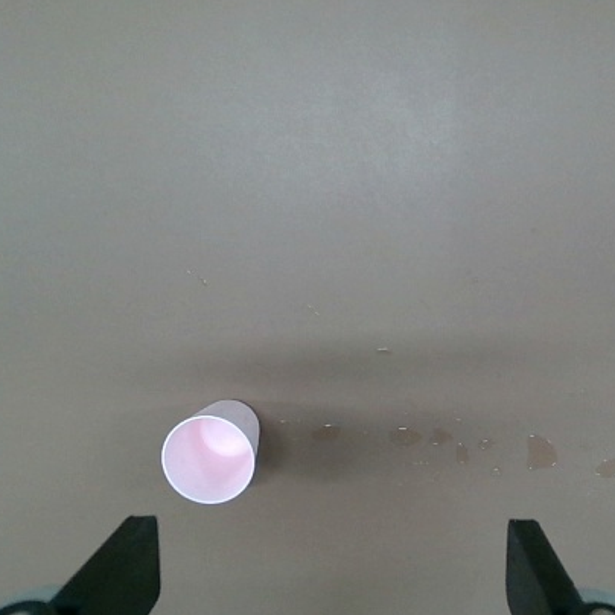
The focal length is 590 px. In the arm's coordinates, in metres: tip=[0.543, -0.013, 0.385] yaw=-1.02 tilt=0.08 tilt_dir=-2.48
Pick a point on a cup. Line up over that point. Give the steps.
Cup: pixel (210, 448)
Spot straight below the gripper: (358, 306)
Gap right in the picture ≈ -0.144 m
Gap up in the picture ≈ -0.132 m
Picture right, in the arm's axes = (cos(yaw), sin(yaw)) = (cos(-1.02), sin(-1.02)) = (0.523, -0.852)
Picture up, in the arm's axes = (-sin(yaw), cos(yaw)) = (0.852, 0.523)
Move = gap right · picture right + gap up · picture up = -0.144 · (0.523, -0.852) + (-0.132) · (0.852, 0.523) = (-0.188, 0.054) m
Target = tip + move = (0.543, -0.013) + (-0.188, 0.054) = (0.355, 0.041) m
Distance to move = √((-0.188)² + 0.054²) = 0.196 m
Lined up to begin with (within 0.02 m)? 0.196 ≥ 0.02, so no
